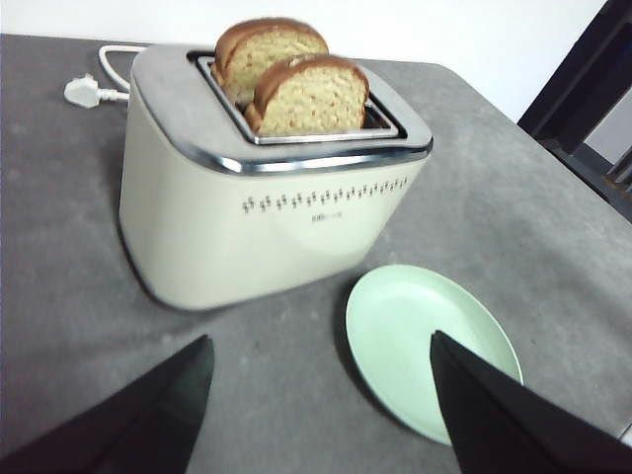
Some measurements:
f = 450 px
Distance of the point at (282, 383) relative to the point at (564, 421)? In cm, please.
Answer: I'd say 34.4 cm.
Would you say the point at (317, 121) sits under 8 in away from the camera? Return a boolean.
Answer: False
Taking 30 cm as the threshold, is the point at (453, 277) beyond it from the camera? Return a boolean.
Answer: True
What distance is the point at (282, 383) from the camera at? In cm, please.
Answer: Roughly 39.8 cm from the viewpoint.
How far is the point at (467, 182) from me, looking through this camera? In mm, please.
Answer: 790 mm, roughly.
